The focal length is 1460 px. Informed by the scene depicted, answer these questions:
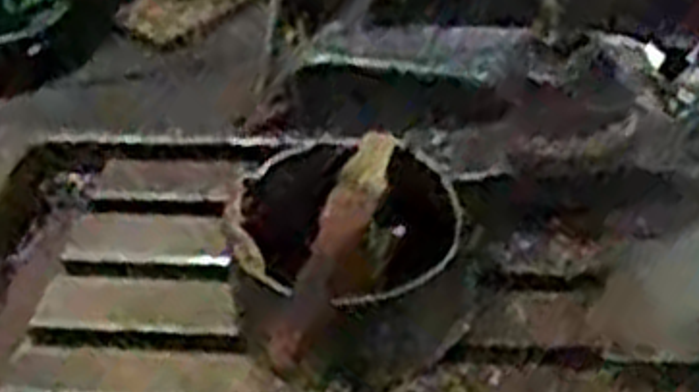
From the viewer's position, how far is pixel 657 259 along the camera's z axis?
669 mm

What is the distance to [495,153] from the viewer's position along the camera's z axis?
2.278ft

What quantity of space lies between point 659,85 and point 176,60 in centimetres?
104.8

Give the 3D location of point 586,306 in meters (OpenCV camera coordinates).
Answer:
(0.108, 0.050, 0.671)

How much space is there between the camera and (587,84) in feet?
2.150

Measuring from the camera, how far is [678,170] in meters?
0.667

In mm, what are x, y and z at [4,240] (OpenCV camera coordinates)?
(-179, 23, 755)

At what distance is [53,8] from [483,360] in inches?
44.26

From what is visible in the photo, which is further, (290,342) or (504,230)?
(504,230)

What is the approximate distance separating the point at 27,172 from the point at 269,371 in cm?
22.6

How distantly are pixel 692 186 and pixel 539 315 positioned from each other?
9.1 cm

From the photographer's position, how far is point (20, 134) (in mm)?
1692

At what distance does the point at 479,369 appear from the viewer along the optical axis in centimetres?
64.5

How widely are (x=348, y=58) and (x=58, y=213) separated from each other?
18.2 centimetres

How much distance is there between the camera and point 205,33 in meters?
1.753

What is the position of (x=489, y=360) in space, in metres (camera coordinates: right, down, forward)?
(0.062, 0.073, 0.648)

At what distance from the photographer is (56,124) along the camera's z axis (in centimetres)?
169.7

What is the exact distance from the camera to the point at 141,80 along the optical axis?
171.7 centimetres

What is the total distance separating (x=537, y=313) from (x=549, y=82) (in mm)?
106

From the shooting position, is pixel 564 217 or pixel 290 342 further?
pixel 564 217
